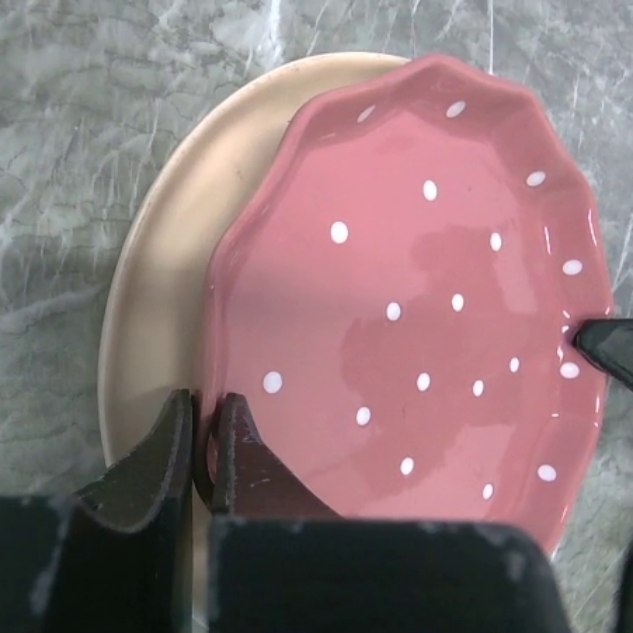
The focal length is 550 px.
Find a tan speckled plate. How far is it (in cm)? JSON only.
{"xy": [214, 171], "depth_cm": 16.2}
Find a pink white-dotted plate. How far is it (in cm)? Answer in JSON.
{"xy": [403, 281], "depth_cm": 18.6}
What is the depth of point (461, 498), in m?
0.214
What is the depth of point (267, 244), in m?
0.158
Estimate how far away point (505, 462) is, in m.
0.226
